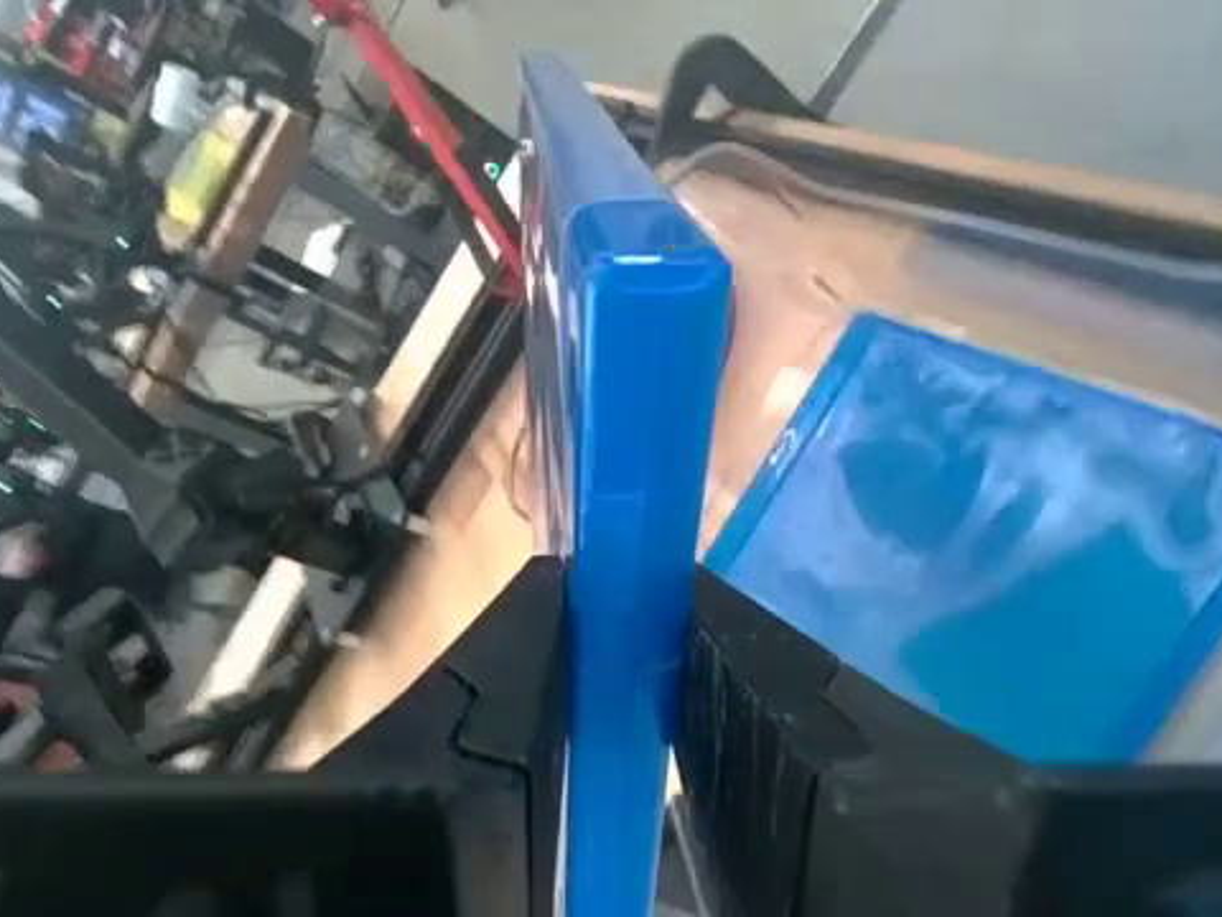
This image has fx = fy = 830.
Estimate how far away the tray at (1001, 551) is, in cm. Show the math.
Actual span ≈ 17.4 cm
Opposite edges: (810, 394), (1213, 643)
Span in pixels = sqrt((1213 - 810)^2 + (643 - 394)^2) = 474 px
Depth = focal length * actual span / span in pixels = 830 * 17.4 / 474 = 30.5 cm
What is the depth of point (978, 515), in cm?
29.1
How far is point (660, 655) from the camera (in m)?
0.087
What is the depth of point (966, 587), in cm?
28.7
